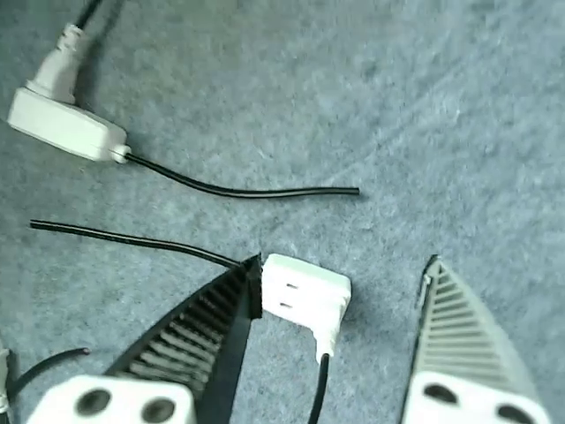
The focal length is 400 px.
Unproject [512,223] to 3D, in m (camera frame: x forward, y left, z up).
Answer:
(0.216, -0.124, -0.006)

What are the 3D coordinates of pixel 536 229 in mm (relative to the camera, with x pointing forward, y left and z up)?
(215, -137, -10)

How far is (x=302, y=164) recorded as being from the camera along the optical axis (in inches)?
8.62

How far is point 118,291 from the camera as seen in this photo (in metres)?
0.243

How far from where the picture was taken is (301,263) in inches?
8.64

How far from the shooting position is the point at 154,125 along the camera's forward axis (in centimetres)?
22.2

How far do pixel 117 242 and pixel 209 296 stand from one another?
0.151 m

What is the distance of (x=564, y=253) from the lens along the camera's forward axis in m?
0.216

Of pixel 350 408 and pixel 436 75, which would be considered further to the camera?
pixel 350 408

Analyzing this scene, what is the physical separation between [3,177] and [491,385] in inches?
10.44

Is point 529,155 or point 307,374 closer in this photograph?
point 529,155

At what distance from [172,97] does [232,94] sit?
0.033 meters

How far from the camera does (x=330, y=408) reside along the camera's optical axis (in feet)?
0.804

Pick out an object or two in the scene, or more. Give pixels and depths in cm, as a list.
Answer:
- white socket [305,296]: 21.0 cm

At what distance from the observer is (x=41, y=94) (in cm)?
19.8

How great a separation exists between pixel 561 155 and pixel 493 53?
6.4 cm

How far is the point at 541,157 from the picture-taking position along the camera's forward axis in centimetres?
20.8

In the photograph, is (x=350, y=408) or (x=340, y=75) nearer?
(x=340, y=75)
